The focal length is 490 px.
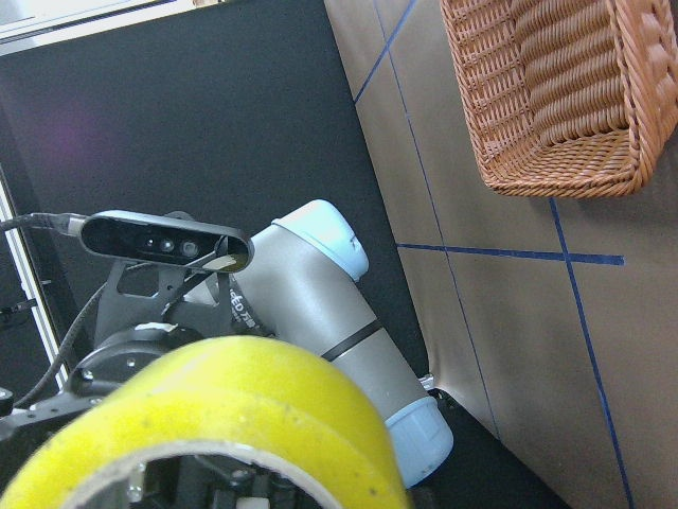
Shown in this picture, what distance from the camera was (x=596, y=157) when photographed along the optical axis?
396mm

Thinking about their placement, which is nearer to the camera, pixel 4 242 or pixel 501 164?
pixel 501 164

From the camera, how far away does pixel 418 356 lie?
1366 millimetres

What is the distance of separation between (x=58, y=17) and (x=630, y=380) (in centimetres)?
140.1

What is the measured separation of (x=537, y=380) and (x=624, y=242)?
0.34 m

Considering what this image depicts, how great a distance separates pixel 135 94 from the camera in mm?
1251

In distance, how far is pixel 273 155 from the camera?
4.261 ft

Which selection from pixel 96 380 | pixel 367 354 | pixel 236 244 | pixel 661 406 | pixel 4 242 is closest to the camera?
pixel 96 380

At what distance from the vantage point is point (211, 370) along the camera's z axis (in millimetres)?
108

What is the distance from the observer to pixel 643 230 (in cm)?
42.2

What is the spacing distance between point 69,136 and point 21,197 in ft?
0.64

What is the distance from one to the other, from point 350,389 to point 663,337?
42.4 cm

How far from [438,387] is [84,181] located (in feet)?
3.55

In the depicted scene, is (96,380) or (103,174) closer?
(96,380)

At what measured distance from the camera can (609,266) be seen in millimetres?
482

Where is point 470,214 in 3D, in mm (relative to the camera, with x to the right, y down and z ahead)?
(207, -61, 777)

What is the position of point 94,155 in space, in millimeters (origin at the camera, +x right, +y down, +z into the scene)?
(-626, -249, 1248)

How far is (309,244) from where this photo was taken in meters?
0.42

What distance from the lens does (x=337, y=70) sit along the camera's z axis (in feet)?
4.28

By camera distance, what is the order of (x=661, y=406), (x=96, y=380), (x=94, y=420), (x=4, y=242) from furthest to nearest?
(x=4, y=242) > (x=661, y=406) > (x=96, y=380) > (x=94, y=420)

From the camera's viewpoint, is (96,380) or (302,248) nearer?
(96,380)

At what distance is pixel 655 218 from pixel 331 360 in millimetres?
292

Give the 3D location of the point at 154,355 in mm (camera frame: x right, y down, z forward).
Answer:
(-102, 56, 268)
